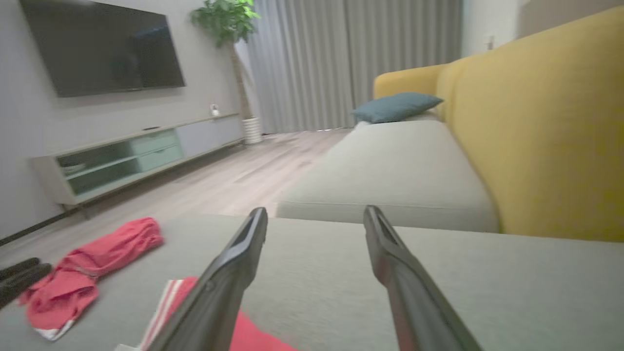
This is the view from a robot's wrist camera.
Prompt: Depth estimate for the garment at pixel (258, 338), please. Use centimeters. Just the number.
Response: 22.3

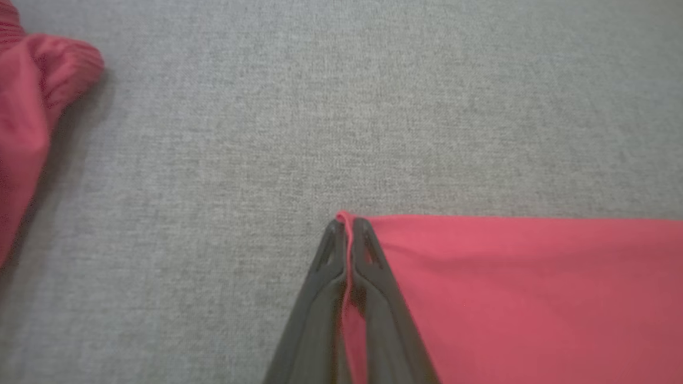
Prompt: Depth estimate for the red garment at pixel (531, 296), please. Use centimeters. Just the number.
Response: 9.3

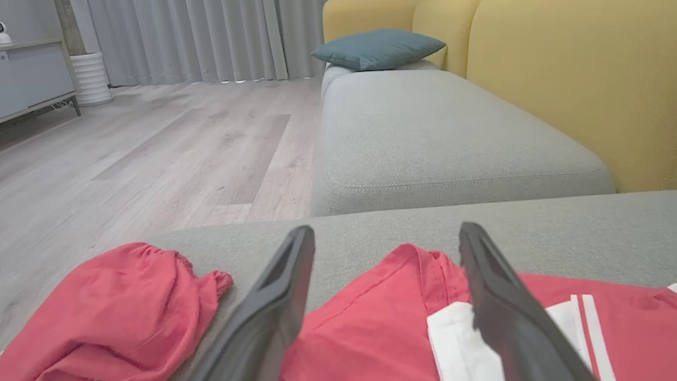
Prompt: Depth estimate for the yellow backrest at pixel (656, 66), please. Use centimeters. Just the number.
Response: 56.4

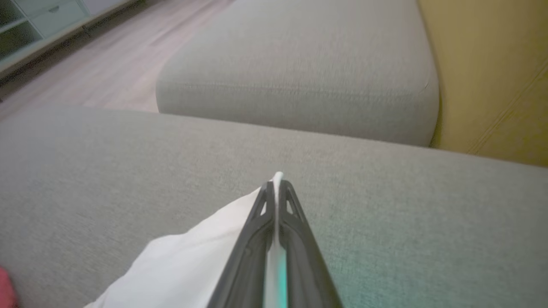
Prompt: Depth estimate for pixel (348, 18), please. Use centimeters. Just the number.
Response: 42.1

